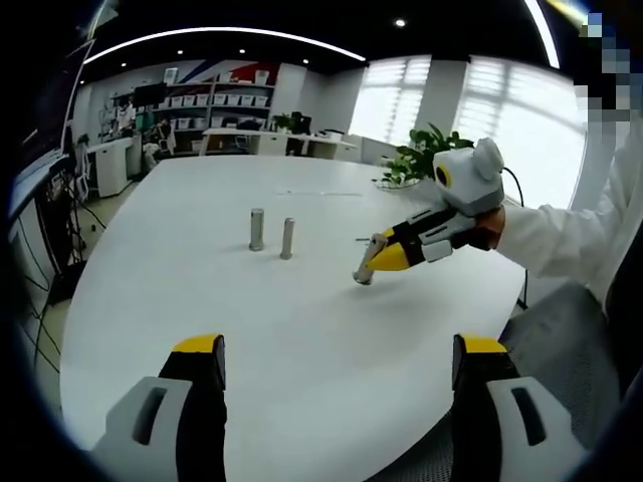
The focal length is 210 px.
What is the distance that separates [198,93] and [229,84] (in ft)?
2.48

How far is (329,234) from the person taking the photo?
0.41m

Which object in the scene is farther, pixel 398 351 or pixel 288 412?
pixel 398 351

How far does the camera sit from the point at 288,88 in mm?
4109

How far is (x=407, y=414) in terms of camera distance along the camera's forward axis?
0.15m

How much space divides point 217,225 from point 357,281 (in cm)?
27.4

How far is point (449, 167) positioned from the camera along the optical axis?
7.48 inches

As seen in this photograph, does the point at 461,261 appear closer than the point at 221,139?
Yes

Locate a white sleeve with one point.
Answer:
[563, 241]

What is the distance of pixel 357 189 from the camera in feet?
2.49

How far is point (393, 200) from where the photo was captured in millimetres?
747

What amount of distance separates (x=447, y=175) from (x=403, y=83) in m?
3.75

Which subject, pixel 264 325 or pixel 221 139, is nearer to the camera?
pixel 264 325

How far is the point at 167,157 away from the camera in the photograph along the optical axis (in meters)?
2.94

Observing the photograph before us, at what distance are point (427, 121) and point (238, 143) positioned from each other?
3.49 meters

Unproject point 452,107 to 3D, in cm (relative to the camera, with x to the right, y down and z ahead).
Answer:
(153.8, -179.8, 204.7)

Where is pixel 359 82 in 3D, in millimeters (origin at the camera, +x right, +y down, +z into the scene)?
(501, -3425, 3519)

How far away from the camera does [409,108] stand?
2.70 meters
